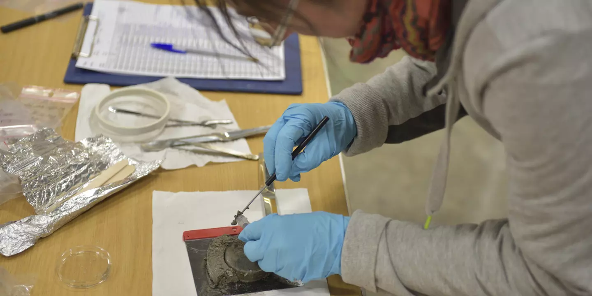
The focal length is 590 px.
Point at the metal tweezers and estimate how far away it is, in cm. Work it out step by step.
Position in the image: (204, 138)
Edges: (142, 148), (269, 129)
Span in pixels = √((269 − 142)² + (148 − 129)²) = 128 px
Actual span ≈ 15.8 cm
Depth = focal length × actual span ÷ span in pixels = 590 × 15.8 ÷ 128 = 72.8 cm
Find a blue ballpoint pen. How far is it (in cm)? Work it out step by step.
Position in the image: (197, 52)
Edges: (150, 45), (258, 60)
Span in pixels = √((258 − 150)² + (60 − 45)²) = 109 px
Actual span ≈ 15.3 cm
Depth = focal length × actual span ÷ span in pixels = 590 × 15.3 ÷ 109 = 82.8 cm
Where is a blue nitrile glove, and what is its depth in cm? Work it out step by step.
Position in the image: (297, 245)
Edges: (239, 238), (343, 244)
Span in pixels = √((343 − 239)² + (244 − 238)²) = 104 px
Actual span ≈ 10.6 cm
Depth = focal length × actual span ÷ span in pixels = 590 × 10.6 ÷ 104 = 60.1 cm
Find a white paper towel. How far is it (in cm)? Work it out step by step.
Position in the image: (179, 111)
Edges: (78, 108), (246, 141)
Span in pixels = √((246 − 78)² + (141 − 108)²) = 171 px
Actual span ≈ 21.9 cm
Depth = focal length × actual span ÷ span in pixels = 590 × 21.9 ÷ 171 = 75.6 cm
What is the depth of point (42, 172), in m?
0.636
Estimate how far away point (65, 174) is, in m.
0.641
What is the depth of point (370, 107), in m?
0.679
